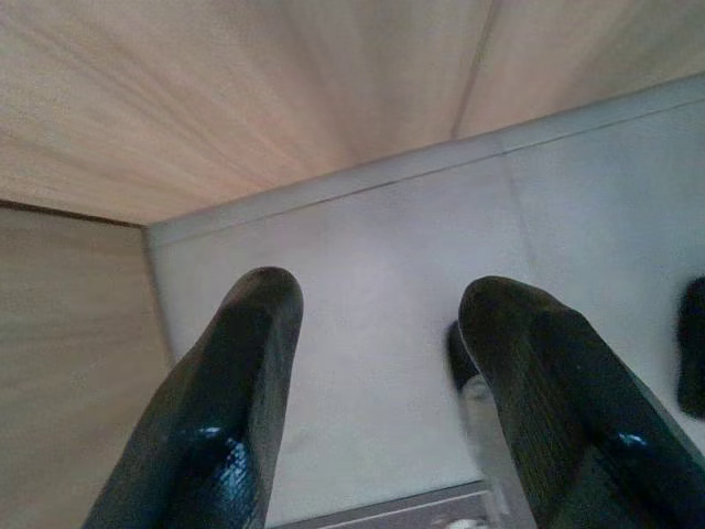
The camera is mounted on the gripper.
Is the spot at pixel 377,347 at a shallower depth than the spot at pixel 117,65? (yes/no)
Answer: No.
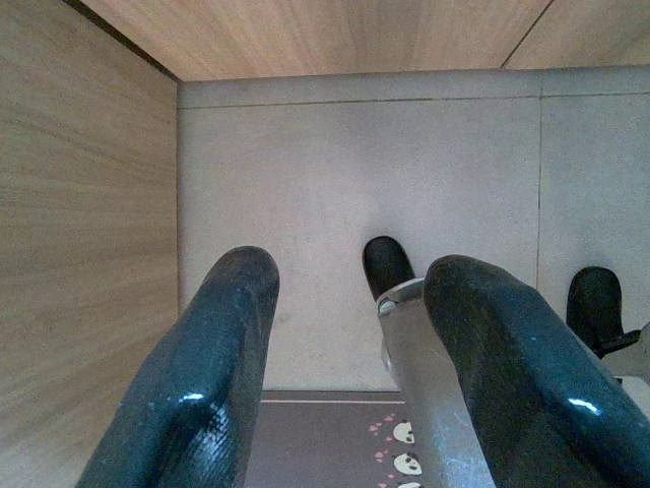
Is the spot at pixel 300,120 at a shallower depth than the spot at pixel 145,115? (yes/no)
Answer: No.
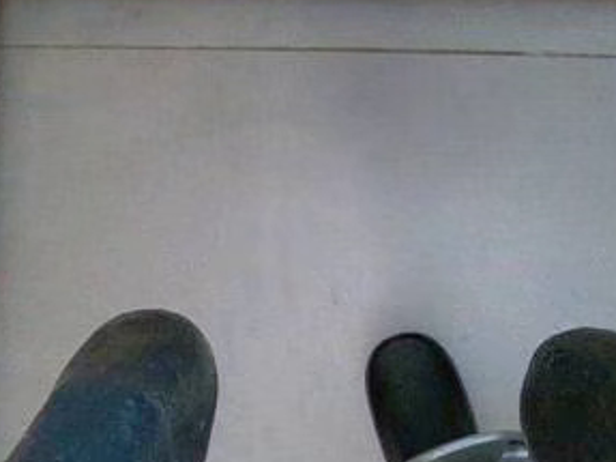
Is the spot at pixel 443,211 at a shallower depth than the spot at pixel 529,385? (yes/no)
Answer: No.
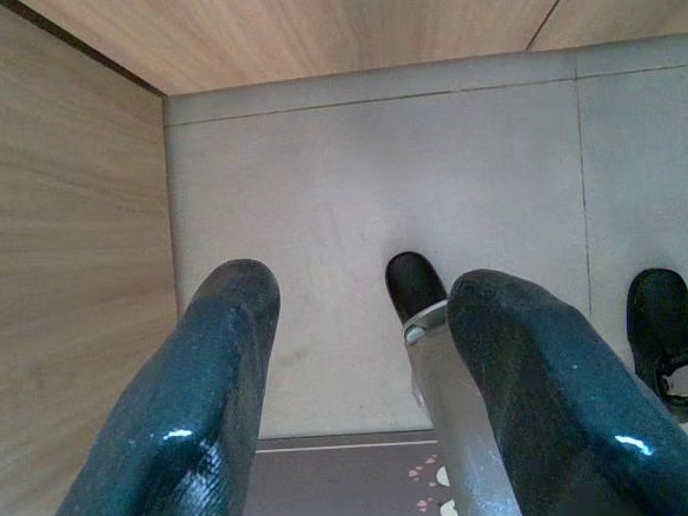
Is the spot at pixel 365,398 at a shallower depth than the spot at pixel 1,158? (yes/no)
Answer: No.
